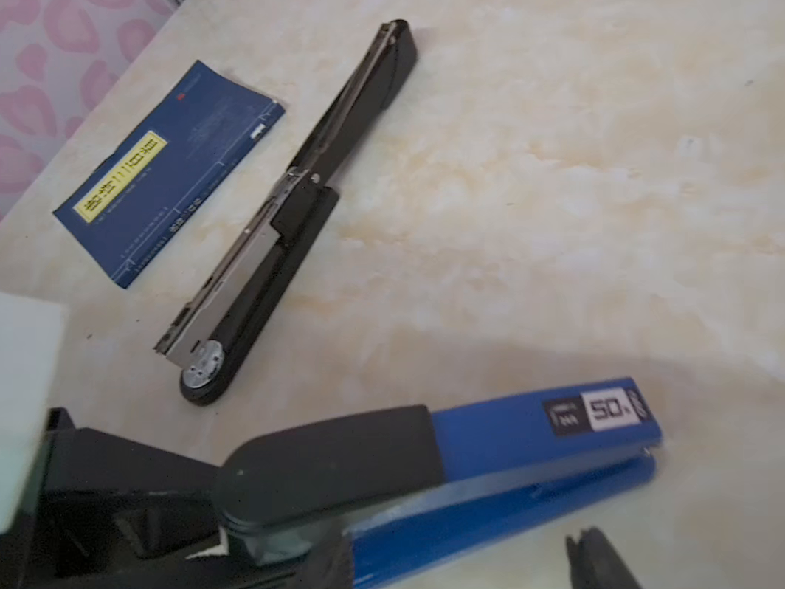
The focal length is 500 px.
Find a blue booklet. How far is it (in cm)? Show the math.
Location: (198, 133)
Opposite edges: (88, 251), (243, 87)
Span in pixels = √((243 - 88)² + (251 - 87)²) = 226 px
Actual span ≈ 18.2 cm
Distance from the camera = focal length × actual span / span in pixels = 500 × 18.2 / 226 = 40.3 cm
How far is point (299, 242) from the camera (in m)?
0.328
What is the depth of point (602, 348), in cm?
22.8
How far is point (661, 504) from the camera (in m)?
0.191
